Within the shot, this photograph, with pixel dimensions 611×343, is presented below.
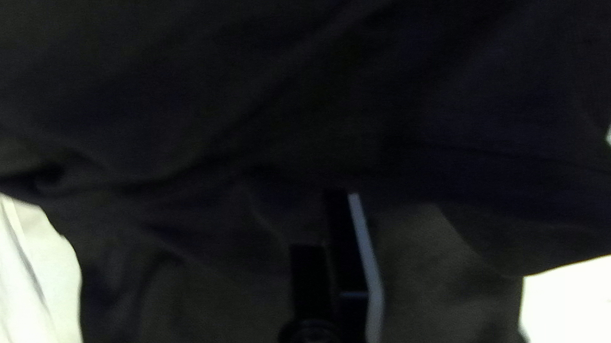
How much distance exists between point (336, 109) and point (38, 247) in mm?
163

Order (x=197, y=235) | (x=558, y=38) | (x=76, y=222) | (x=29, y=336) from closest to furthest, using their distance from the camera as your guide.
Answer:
(x=558, y=38)
(x=197, y=235)
(x=76, y=222)
(x=29, y=336)

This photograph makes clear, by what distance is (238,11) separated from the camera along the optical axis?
0.658 feet

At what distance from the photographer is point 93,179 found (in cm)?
22.6

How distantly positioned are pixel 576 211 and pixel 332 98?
3.00 inches

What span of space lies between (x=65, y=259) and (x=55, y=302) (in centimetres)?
2.7

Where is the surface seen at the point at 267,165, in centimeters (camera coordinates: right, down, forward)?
(-1.2, -0.2, 21.6)

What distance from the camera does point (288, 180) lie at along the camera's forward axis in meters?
0.214

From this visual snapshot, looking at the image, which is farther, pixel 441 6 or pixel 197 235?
pixel 197 235

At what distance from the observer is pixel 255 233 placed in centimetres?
22.2

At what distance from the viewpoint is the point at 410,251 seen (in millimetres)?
221

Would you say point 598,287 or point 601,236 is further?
point 598,287

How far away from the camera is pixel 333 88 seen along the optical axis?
205 mm

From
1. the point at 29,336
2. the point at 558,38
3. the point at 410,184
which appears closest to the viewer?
the point at 558,38

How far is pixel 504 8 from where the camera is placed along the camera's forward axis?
0.184 metres

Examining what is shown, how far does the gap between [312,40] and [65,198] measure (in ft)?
0.356

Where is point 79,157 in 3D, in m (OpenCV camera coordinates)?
(-0.079, -0.005, 0.229)

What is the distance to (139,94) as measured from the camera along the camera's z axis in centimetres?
21.6

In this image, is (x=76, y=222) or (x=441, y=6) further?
(x=76, y=222)

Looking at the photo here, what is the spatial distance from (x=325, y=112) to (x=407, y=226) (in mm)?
46

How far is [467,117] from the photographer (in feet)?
0.630

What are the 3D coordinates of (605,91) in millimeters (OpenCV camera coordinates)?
(78, -21, 181)
